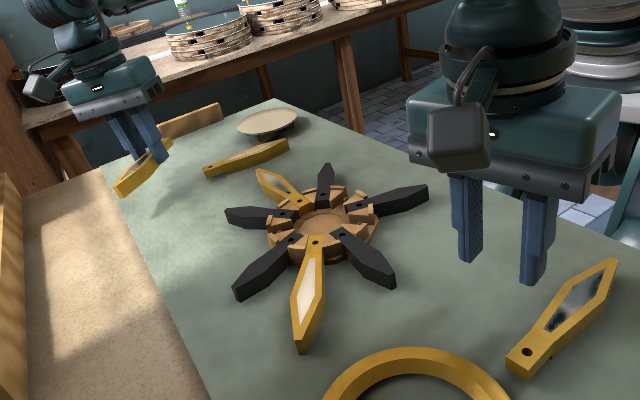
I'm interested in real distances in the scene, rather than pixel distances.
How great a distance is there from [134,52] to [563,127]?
211.5cm

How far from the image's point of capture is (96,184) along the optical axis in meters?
0.75

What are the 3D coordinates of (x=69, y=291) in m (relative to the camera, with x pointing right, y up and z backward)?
(-0.282, -0.103, -0.511)

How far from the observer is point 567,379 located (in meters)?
0.30

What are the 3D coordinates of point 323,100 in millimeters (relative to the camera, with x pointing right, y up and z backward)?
(26, 729, -3321)

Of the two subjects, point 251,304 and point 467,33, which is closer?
point 467,33

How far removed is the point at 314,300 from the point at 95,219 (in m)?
0.42

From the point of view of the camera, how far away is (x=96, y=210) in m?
0.67

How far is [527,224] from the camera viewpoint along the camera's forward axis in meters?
0.28

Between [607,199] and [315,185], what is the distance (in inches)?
67.61

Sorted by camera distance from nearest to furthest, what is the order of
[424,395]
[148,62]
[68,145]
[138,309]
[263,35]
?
1. [424,395]
2. [138,309]
3. [148,62]
4. [68,145]
5. [263,35]

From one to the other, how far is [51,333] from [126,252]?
0.13 metres

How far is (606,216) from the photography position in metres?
1.75

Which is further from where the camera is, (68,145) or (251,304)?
(68,145)

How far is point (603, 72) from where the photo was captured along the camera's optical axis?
632 mm

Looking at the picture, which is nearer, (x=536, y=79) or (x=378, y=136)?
(x=536, y=79)

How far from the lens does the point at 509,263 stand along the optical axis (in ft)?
1.30

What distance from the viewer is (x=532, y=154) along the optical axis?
0.24 meters

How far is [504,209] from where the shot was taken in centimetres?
46.1

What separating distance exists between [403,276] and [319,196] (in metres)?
0.15

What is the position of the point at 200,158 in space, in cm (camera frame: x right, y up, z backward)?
(-19.2, 6.7, -72.6)

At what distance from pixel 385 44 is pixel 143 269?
3248 mm

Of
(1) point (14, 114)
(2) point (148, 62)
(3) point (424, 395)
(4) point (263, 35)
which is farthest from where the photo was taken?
(4) point (263, 35)
